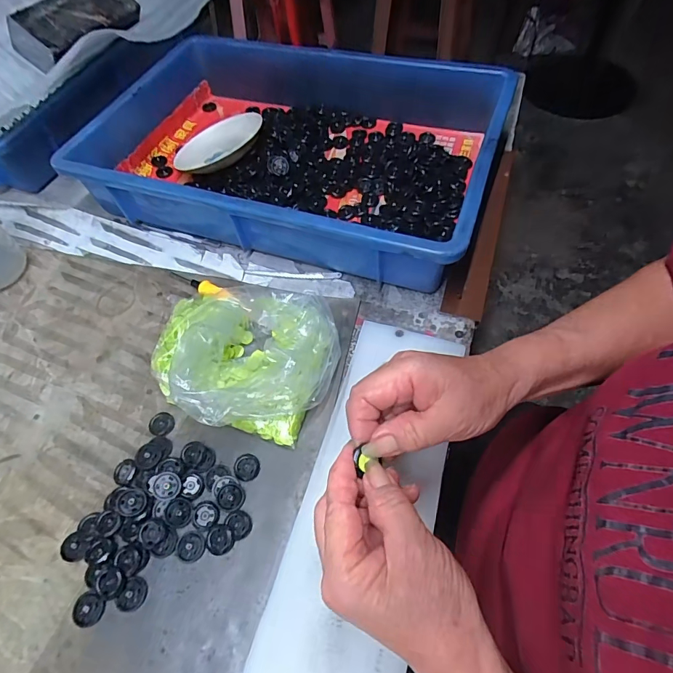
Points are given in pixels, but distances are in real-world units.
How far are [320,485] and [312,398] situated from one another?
0.215 ft

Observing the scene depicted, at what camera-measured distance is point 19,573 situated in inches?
11.58

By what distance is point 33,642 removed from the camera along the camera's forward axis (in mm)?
272

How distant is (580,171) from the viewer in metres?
1.330

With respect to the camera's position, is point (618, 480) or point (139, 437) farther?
point (139, 437)

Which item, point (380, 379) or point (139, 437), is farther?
point (139, 437)

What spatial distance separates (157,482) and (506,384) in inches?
10.03

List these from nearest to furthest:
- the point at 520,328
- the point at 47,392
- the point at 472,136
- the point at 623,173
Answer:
the point at 47,392, the point at 472,136, the point at 520,328, the point at 623,173

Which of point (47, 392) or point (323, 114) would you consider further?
point (323, 114)

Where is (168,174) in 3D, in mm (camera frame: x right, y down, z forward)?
(-206, -199, 508)

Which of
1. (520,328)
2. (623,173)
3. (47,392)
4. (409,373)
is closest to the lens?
(409,373)

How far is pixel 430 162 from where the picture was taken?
466 millimetres

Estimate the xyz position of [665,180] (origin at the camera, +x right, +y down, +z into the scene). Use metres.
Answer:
(0.991, -0.470, 1.245)

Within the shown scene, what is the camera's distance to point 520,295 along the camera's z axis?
1.142m

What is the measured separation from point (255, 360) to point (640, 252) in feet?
4.129

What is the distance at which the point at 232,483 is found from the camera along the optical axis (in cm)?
31.3

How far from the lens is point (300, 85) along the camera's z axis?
0.540 metres

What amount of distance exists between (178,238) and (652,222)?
1.329 meters

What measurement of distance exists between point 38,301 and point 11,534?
0.740 feet

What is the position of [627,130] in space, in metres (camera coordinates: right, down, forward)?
(1.005, -0.711, 1.427)

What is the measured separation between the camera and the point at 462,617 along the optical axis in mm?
186

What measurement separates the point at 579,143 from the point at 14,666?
1.782m

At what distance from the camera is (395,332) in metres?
0.374
